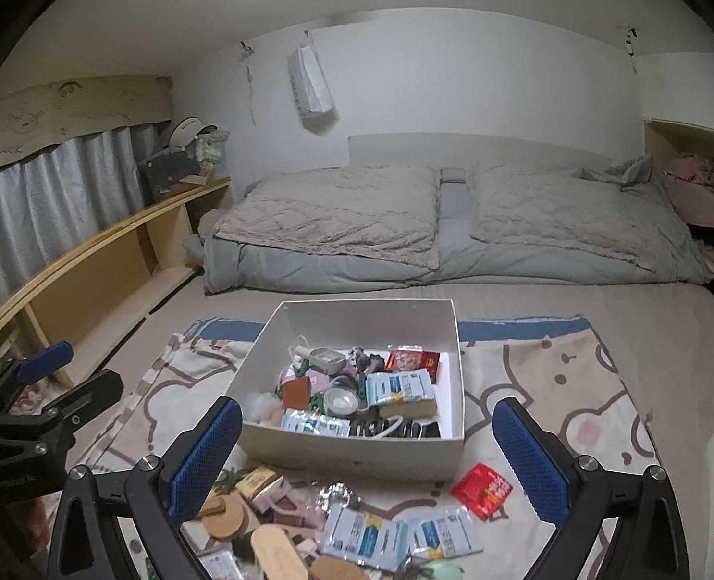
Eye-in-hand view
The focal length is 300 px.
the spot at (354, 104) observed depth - 1004 mm.
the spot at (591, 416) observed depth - 329 mm.
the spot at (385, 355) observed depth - 534 mm.
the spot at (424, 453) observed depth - 276 mm.
